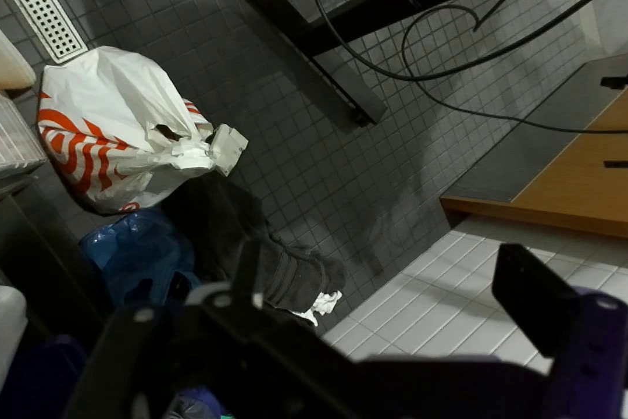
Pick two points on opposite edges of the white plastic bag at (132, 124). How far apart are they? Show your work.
Actual span ≈ 29.4 cm
Endpoints: (77, 191), (170, 80)
Span in the image = sqrt((170 - 77)^2 + (191 - 80)^2) = 145 px
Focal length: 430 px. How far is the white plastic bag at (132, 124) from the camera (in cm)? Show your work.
Depth = focal length * actual span / span in the image = 430 * 29.4 / 145 = 87.2 cm
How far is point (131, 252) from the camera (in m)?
0.921
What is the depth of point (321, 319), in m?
1.387
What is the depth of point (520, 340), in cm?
108.5
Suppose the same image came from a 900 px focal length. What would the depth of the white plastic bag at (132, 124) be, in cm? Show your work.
Depth = focal length * actual span / span in the image = 900 * 29.4 / 145 = 182.5 cm
